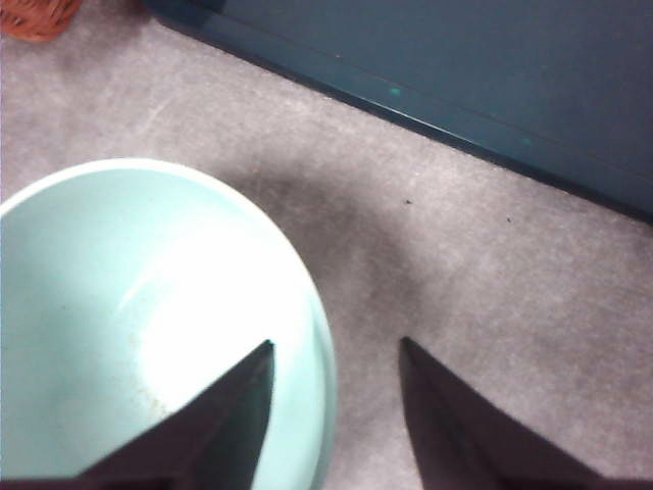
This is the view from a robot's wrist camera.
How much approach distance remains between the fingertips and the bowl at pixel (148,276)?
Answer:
4.5cm
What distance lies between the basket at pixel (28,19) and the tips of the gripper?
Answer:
18.3cm
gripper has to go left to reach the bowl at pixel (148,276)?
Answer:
Yes
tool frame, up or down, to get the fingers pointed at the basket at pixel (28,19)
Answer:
Up
